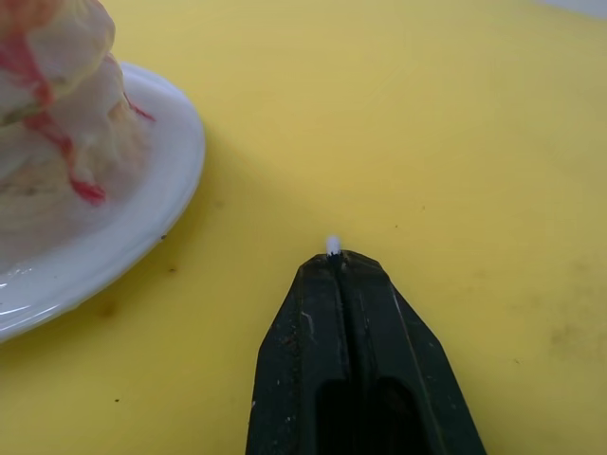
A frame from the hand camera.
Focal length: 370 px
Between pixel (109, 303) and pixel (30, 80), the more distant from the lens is pixel (109, 303).
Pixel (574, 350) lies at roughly 4 inches from the camera.
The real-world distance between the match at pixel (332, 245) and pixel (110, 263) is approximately 2 inches.
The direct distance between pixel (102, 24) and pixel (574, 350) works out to 6 inches.
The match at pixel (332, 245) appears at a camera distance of 4 inches.
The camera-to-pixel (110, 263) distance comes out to 4 inches.
